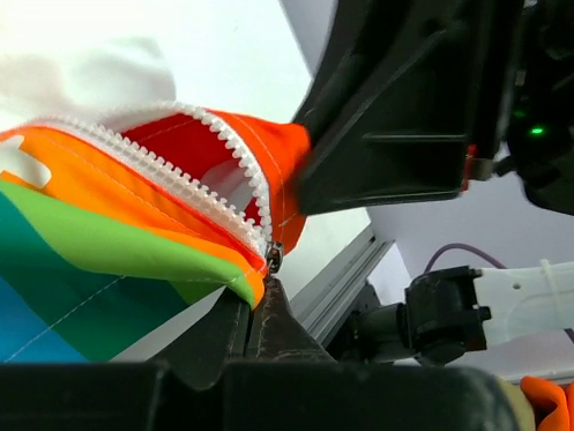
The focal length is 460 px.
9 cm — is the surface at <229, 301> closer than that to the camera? no
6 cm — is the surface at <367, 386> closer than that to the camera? yes
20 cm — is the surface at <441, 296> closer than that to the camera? no
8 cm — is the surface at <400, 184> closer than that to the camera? no
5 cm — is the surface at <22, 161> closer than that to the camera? no
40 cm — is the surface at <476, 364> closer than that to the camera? no
